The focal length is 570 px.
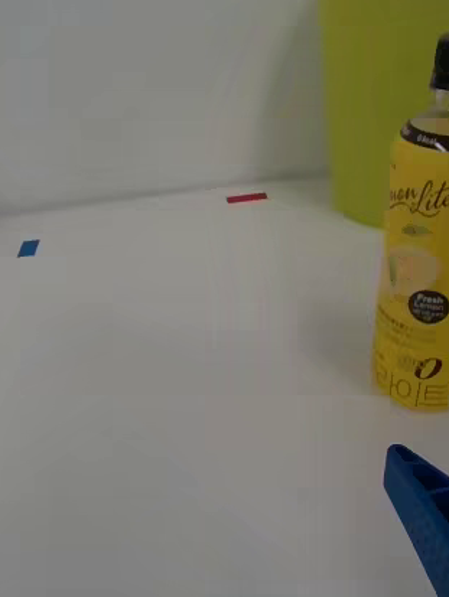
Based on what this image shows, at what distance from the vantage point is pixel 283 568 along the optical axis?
0.267 metres

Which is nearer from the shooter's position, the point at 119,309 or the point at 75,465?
the point at 75,465

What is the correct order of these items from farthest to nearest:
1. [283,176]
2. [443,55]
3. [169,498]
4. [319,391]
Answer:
[283,176] → [319,391] → [169,498] → [443,55]

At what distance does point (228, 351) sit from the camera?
0.421 meters

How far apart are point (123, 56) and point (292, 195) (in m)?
0.237

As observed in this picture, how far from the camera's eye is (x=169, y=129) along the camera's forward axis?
2.104ft

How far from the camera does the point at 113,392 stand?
389 millimetres

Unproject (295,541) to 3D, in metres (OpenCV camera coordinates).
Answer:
(0.035, 0.120, 0.280)

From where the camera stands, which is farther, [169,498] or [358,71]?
[358,71]

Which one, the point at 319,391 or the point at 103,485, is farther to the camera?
the point at 319,391

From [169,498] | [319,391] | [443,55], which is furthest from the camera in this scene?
[319,391]

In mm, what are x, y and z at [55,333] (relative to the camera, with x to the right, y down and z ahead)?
(-139, 29, 458)

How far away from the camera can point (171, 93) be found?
0.619m

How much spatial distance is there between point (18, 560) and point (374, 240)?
41.0 cm

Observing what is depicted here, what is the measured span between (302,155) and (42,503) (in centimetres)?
50.3

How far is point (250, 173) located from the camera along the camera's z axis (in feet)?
2.245

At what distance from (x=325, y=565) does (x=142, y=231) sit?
1.356 ft

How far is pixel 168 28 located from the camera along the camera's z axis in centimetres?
58.2

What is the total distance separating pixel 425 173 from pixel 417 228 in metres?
0.029

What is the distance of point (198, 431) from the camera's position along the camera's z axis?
352 millimetres

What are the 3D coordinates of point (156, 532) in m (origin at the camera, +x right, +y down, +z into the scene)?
(-0.035, 0.121, 0.289)

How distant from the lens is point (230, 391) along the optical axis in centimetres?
38.3

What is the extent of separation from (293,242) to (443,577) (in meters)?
0.460
